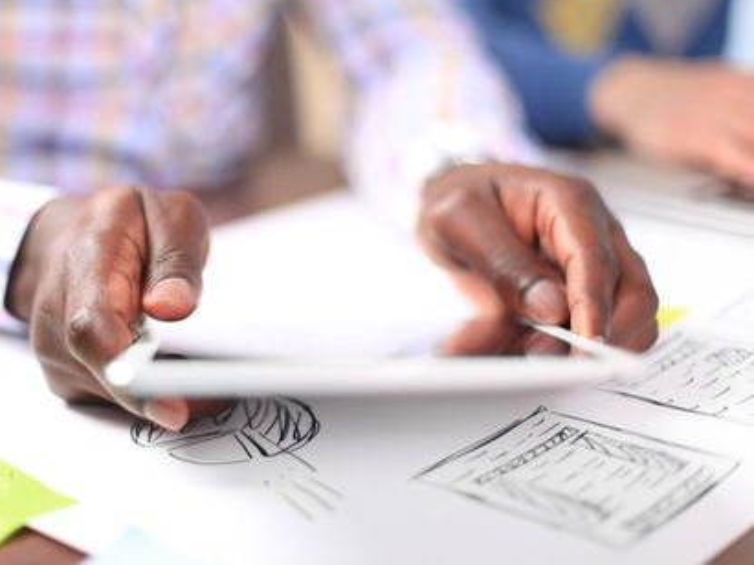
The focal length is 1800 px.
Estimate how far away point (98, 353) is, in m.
0.88
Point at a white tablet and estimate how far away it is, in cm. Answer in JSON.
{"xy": [386, 371], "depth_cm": 78.5}
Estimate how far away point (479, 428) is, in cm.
92.7
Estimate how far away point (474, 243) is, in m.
1.06
